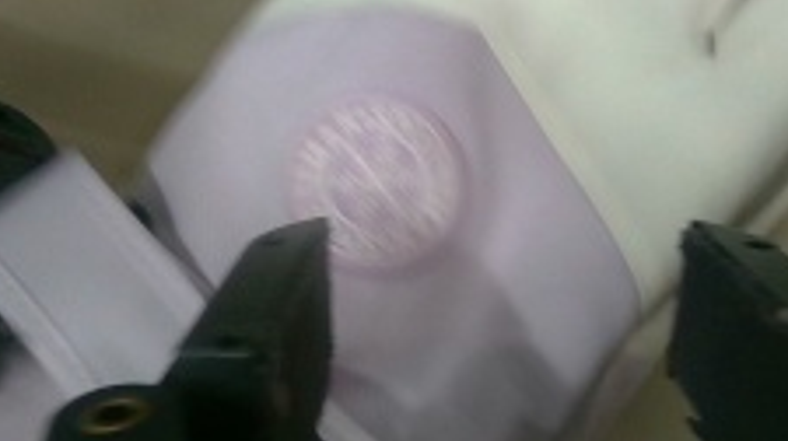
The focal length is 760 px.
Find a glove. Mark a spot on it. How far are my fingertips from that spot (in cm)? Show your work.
Where the fingertips would meet: pixel (489, 292), depth ≈ 11.2 cm
Glove: pixel (530, 75), depth ≈ 13.2 cm
Forward = object depth − fingertip depth = 13.2 − 11.2 = 2.0 cm
Right of the fingertips ≈ 0.9 cm
Down from the fingertips ≈ -3.6 cm
Straight-line distance = √(forward² + right² + down²) = √(2.0² + 0.9² + (-3.6)²) = 4.2 cm
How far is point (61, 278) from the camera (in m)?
0.127
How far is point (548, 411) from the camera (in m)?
0.120
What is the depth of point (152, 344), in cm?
11.1
